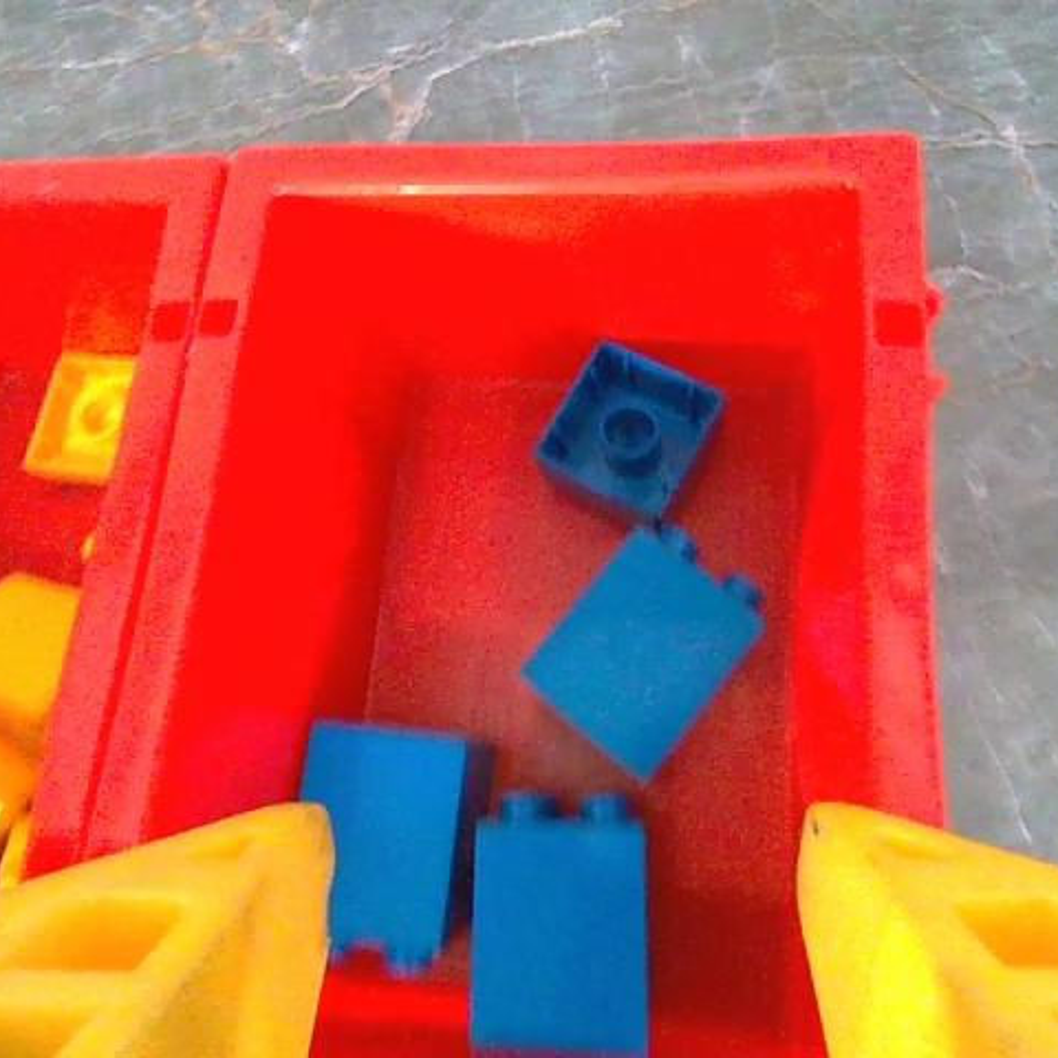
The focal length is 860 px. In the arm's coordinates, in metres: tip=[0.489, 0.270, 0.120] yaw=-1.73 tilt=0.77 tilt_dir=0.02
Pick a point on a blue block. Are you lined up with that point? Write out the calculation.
Blue block: at (402, 794)
Spot straight below the gripper: (630, 821)
Gap right in the picture ~ -0.042 m
Gap up in the picture ~ 0.004 m
Picture right, in the arm's axes = (cos(yaw), sin(yaw)) = (cos(-1.73), sin(-1.73)) = (-0.159, -0.987)
Picture up, in the arm's axes = (-sin(yaw), cos(yaw)) = (0.987, -0.159)
Move = gap right * picture right + gap up * picture up = -0.042 * (-0.159, -0.987) + 0.004 * (0.987, -0.159) = (0.011, 0.041) m
New position = tip + move = (0.489, 0.270) + (0.011, 0.041) = (0.500, 0.311) m
Distance to move = sqrt(0.011**2 + 0.041**2) = 0.042 m
Lined up (within 0.02 m)? 0.042 >= 0.02, so no
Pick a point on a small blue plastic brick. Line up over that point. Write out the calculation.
Small blue plastic brick: at (631, 428)
Spot straight below the gripper: (630, 821)
Gap right in the picture ~ 0.002 m
Gap up in the picture ~ 0.082 m
Picture right, in the arm's axes = (cos(yaw), sin(yaw)) = (cos(-1.73), sin(-1.73)) = (-0.159, -0.987)
Picture up, in the arm's axes = (-sin(yaw), cos(yaw)) = (0.987, -0.159)
Move = gap right * picture right + gap up * picture up = 0.002 * (-0.159, -0.987) + 0.082 * (0.987, -0.159) = (0.081, -0.015) m
New position = tip + move = (0.489, 0.270) + (0.081, -0.015) = (0.570, 0.255) m
Distance to move = sqrt(0.081**2 + (-0.015)**2) = 0.082 m
Already lined up (within 0.02 m)? 0.082 >= 0.02, so no
